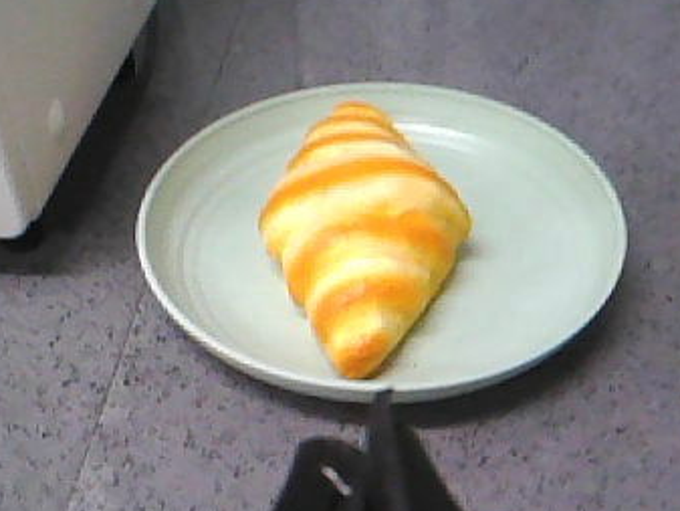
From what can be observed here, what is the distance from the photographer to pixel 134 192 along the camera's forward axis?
1.514 ft

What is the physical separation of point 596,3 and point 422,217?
11.21 inches

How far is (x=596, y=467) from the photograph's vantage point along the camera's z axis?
0.341 meters

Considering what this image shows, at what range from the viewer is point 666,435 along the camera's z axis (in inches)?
13.83

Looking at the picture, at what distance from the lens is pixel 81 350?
0.386 m

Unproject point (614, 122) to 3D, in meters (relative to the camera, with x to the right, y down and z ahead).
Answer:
(0.138, -0.067, 0.498)

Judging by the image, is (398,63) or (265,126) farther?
(398,63)

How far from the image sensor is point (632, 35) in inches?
22.19

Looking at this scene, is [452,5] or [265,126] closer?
[265,126]

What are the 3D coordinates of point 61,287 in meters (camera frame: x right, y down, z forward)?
(-0.115, 0.013, 0.412)

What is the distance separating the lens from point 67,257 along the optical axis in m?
0.427

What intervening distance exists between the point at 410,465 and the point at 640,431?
272 millimetres

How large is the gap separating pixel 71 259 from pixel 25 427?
0.090 meters

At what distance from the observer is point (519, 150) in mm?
454

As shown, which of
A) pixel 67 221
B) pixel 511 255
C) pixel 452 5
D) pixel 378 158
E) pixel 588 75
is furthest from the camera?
pixel 452 5

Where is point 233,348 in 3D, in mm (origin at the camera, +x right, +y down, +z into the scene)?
(-39, 34, 367)

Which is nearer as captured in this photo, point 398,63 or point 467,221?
point 467,221

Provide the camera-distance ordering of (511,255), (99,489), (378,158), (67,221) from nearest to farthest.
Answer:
(99,489)
(378,158)
(511,255)
(67,221)

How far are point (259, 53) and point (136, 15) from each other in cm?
8.0

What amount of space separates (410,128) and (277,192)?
10.7 cm

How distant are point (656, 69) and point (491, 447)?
0.278 metres

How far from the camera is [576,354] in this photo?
0.380m

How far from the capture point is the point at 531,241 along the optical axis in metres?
0.420
